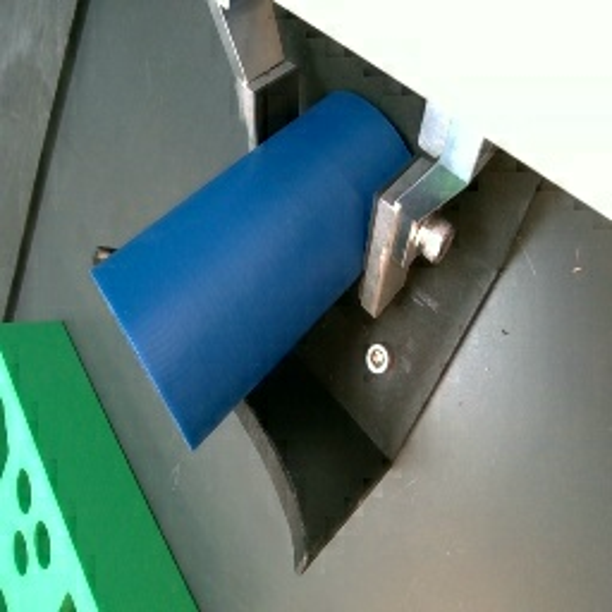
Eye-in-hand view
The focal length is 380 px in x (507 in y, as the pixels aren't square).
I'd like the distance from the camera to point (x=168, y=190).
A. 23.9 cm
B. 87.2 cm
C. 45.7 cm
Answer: A. 23.9 cm
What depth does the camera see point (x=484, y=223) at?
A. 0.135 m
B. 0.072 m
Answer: A. 0.135 m
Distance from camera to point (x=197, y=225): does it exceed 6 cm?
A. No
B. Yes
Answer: B. Yes
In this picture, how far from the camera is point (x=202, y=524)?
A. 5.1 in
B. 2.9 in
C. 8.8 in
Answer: C. 8.8 in
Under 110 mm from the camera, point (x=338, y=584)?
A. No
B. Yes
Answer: A. No
